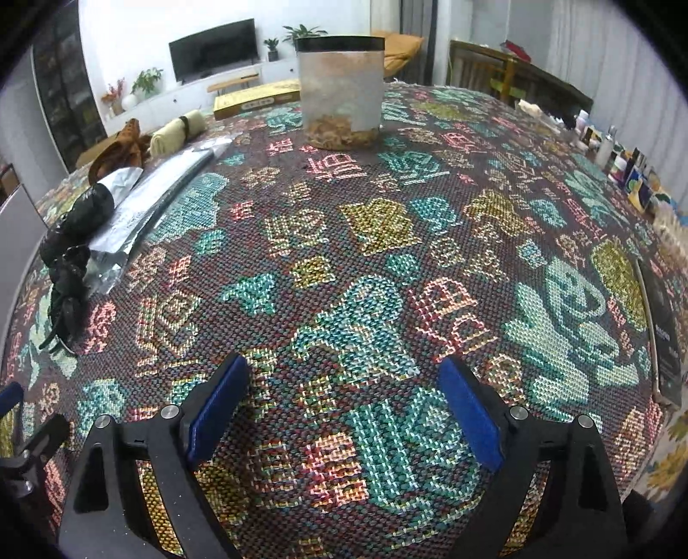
Judging by eye, point <167, 275> is 5.9 inches from the camera.
Comparing point <329, 202> and point <393, 60>, the smaller distance from the camera belongs to point <329, 202>.
The depth of point <280, 486> is 3.3 inches.
The range from the camera to point <209, 203> is 7.6 inches.
